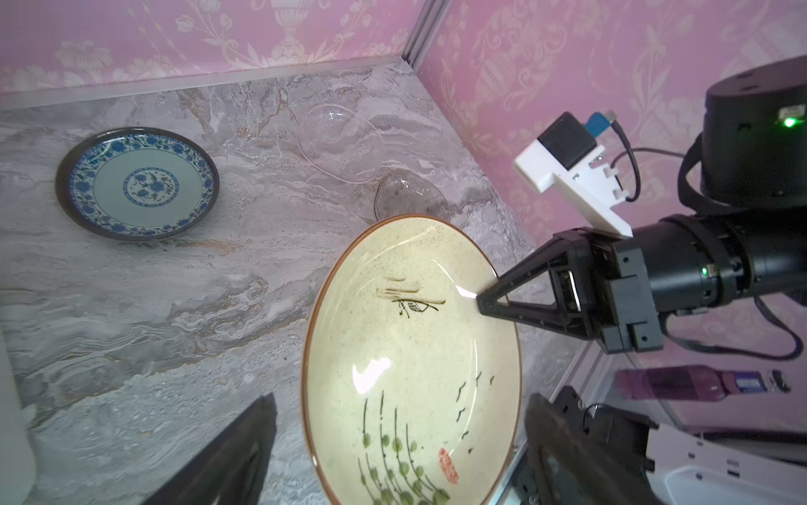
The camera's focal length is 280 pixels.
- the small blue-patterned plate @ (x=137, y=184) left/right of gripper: left
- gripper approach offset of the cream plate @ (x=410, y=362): 80 mm
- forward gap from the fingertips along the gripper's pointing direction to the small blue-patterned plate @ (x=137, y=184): 285 mm
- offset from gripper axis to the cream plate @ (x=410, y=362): 7 mm to the right / 68 mm down
